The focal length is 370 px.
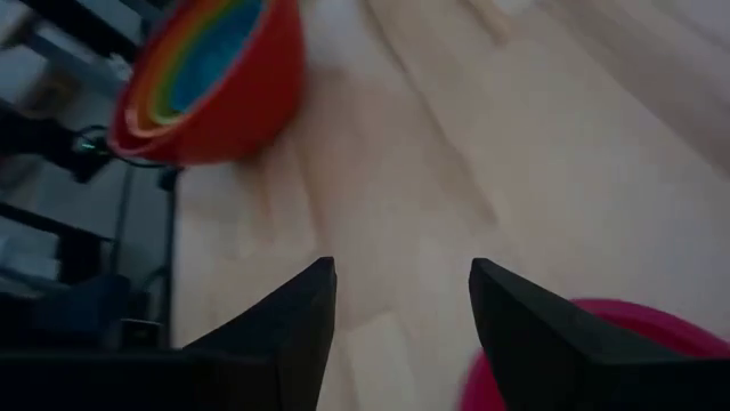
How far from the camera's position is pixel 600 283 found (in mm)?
201

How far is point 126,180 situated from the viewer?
2.36 meters

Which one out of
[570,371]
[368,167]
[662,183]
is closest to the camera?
[570,371]

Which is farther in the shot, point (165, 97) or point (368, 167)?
point (165, 97)

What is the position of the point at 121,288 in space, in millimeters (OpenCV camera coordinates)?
(-755, 247, 1114)

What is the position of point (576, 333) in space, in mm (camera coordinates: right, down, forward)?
(35, 22, 62)

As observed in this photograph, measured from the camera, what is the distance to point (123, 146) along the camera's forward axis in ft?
1.18

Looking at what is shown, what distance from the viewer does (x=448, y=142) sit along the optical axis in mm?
295

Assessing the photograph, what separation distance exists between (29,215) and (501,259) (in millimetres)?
2420

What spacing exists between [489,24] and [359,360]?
0.984ft

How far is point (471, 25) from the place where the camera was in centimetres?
33.6

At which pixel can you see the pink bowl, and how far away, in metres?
(536, 363), 0.070 metres

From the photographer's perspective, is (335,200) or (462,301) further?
(335,200)

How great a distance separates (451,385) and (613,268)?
11.4cm

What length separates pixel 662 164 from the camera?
20.9cm

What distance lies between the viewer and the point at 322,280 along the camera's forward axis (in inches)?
3.39

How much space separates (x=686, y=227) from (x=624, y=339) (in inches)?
7.12

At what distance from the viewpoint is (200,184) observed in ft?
1.57
